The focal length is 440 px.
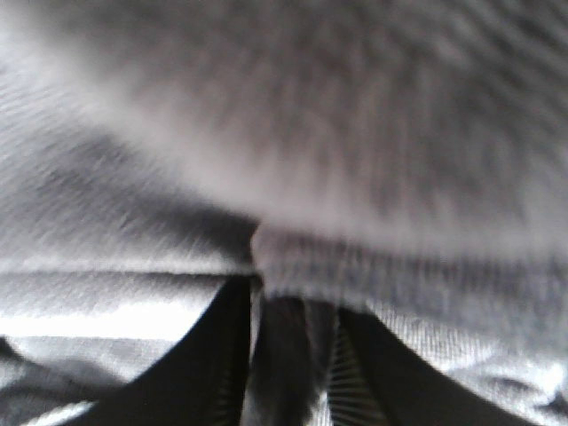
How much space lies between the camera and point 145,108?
94 mm

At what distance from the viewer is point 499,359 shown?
136 millimetres

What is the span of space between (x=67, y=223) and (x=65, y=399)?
7.9 centimetres

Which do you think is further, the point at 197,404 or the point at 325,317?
the point at 325,317

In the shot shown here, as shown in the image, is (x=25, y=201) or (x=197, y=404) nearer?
(x=197, y=404)

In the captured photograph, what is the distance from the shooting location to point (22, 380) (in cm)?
15.3

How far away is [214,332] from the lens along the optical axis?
88 millimetres

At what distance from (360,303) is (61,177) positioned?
0.075 metres

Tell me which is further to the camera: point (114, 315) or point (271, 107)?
point (114, 315)

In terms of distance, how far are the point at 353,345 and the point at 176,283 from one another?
0.181 feet

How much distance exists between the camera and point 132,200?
0.107 metres

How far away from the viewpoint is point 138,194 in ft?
0.350

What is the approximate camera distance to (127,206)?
108 millimetres

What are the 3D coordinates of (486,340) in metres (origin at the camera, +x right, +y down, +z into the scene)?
(0.060, 0.043, 0.130)

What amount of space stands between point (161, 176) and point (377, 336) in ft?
0.198

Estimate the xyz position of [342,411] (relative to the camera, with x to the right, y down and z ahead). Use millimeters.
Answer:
(14, 51, 104)

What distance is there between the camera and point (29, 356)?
0.154 metres
